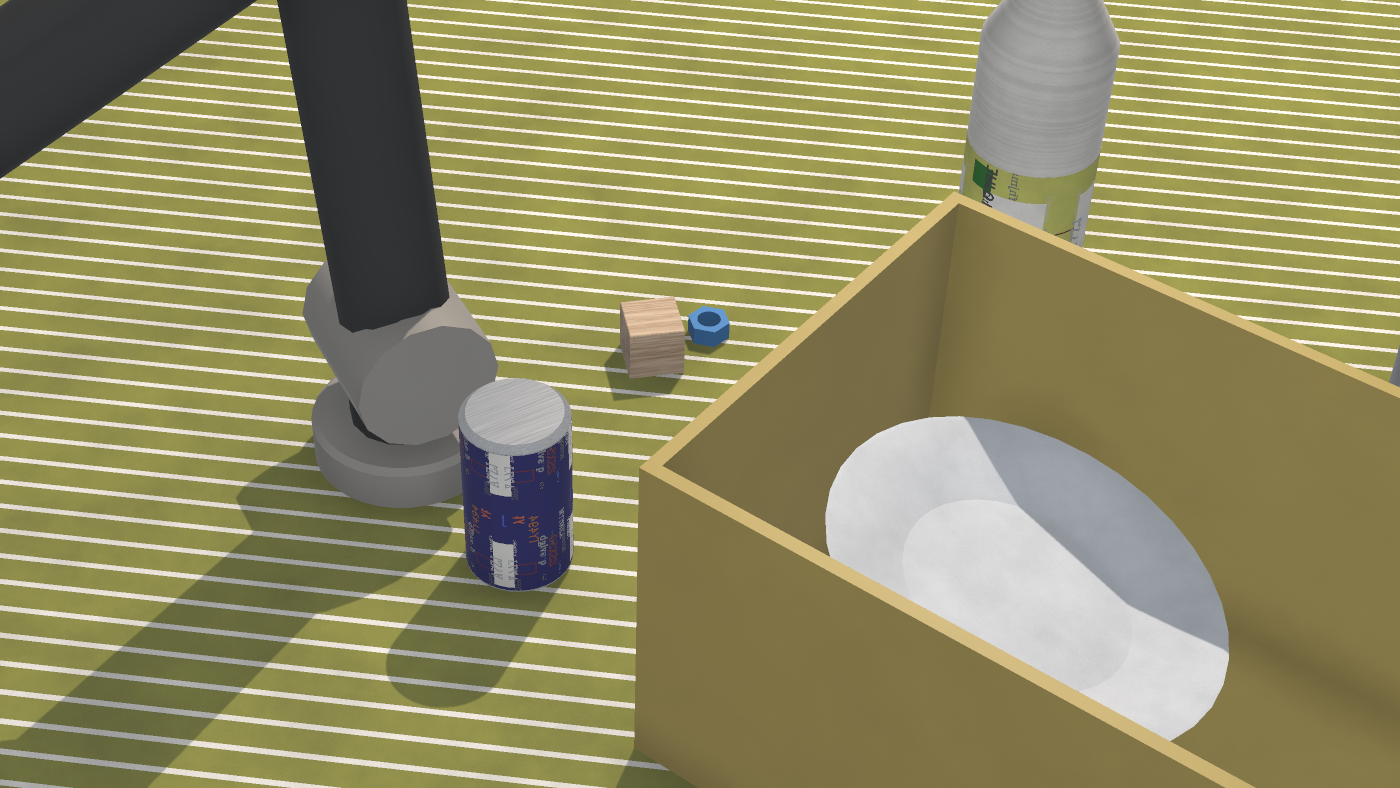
Depth reading at the nut located at (708, 326)? Answer in a sentence.
Answer:
It's 1.49m away.
How far off is the block located at (652, 337) from whoever took this picture? Tell me briefly.
Answer:
Looks like 1.43m.
depth of the can located at (517, 483)
Tell me briefly.
Answer:
About 1.23m from the camera.
Farther one, the surface at (318, 341) or the surface at (132, 38)? Tell me briefly.
Answer:
The surface at (318, 341), by depth.
What's the 3D distance the plate located at (1037, 561) to the can located at (517, 483)? Tell me briefly.
Answer:
Looks like 0.30m.
